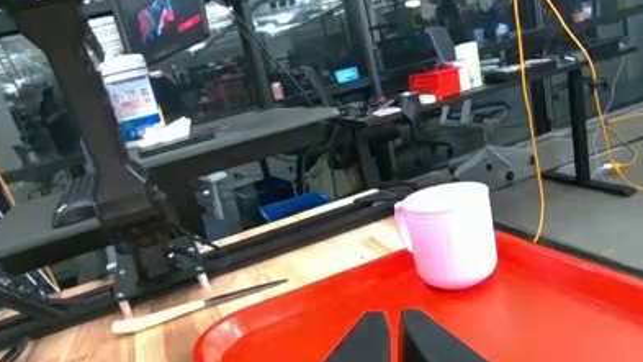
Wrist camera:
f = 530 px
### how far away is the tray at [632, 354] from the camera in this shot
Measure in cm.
The camera is 38.3cm from the tray at [632, 354].

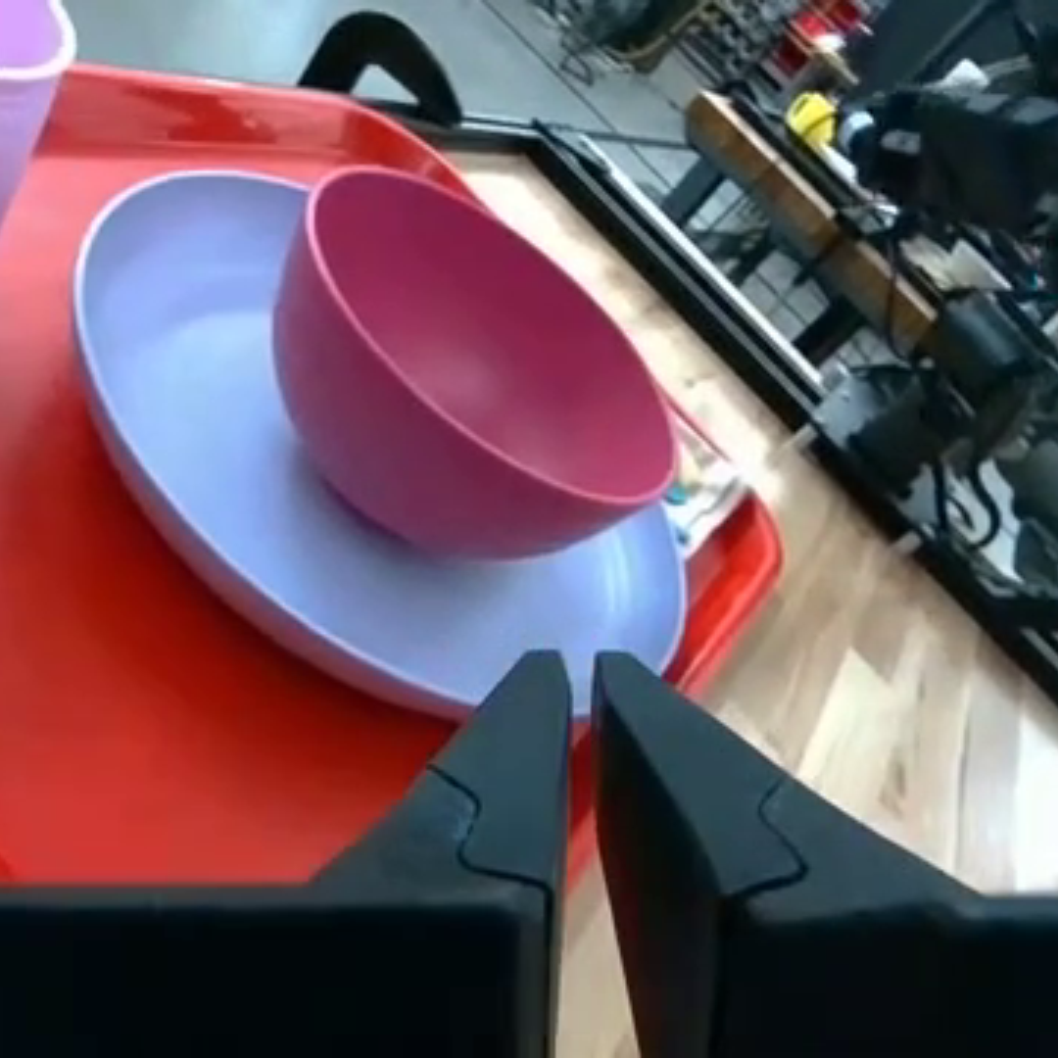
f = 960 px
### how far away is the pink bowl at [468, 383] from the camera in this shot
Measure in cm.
The camera is 37.1cm from the pink bowl at [468, 383].

